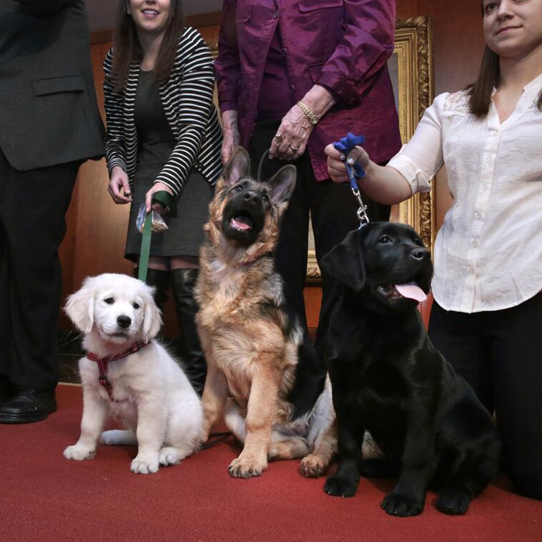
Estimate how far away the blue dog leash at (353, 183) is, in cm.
190.4
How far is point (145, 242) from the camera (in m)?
2.541
